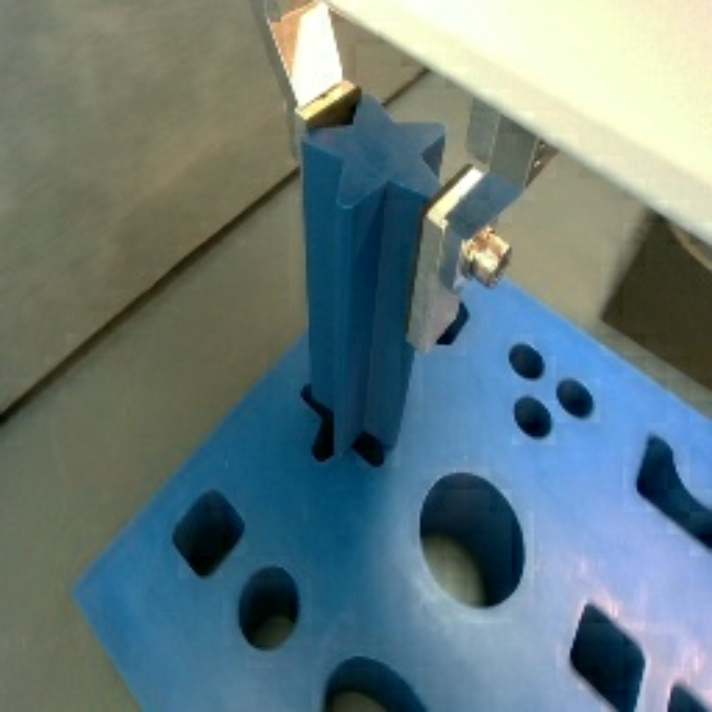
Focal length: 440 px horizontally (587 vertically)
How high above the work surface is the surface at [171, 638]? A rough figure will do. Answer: 5 centimeters.
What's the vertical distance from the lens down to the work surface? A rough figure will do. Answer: 22 centimeters.
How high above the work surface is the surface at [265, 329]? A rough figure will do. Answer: 0 centimeters.
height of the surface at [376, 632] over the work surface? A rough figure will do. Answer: 5 centimeters.
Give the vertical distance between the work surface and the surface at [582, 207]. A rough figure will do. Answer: 0 centimeters.
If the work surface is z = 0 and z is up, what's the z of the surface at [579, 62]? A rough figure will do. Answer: 19 centimeters.
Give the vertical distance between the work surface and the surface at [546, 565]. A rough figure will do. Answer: 5 centimeters.
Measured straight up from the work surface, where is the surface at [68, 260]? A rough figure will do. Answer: 3 centimeters.
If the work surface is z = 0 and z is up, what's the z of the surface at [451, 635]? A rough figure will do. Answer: 5 centimeters.
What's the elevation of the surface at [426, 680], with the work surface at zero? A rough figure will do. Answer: 5 centimeters.
